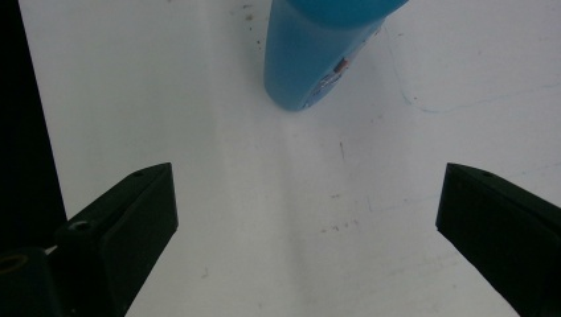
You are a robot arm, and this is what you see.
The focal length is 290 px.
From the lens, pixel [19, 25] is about 0.25 meters away.
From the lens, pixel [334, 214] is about 0.25 meters away.
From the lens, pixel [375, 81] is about 0.25 meters away.
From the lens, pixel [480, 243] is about 0.08 meters away.
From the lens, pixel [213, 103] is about 0.24 meters away.
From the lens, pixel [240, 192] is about 0.25 meters away.
